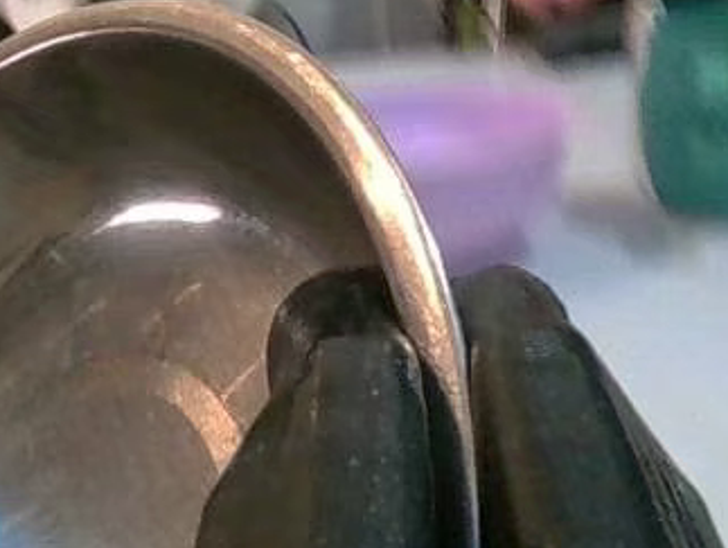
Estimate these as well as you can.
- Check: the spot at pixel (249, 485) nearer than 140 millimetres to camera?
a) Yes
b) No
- a
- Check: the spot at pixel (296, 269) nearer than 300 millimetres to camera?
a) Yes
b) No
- a
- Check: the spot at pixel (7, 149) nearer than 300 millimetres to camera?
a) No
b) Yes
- b
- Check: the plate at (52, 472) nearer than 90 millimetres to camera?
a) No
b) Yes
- a
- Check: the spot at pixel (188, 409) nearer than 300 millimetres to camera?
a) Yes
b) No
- a
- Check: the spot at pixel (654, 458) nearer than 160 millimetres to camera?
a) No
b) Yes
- b
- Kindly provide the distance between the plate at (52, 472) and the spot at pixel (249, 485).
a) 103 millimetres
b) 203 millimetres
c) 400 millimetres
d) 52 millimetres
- a
